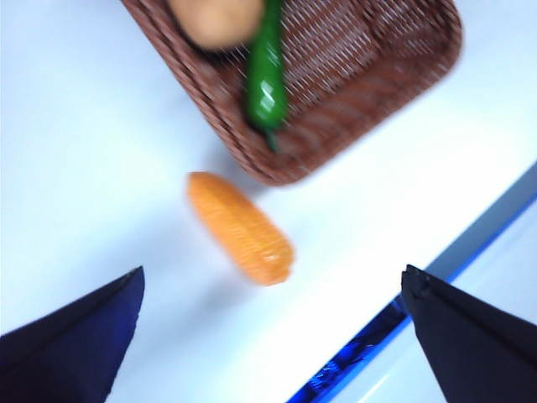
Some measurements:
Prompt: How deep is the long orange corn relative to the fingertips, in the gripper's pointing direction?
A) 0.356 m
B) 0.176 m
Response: B

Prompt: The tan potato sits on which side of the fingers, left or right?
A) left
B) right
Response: A

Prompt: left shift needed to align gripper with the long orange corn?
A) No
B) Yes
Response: B

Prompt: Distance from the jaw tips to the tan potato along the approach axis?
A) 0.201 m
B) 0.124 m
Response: A

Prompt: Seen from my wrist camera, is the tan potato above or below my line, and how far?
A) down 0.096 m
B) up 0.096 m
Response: B

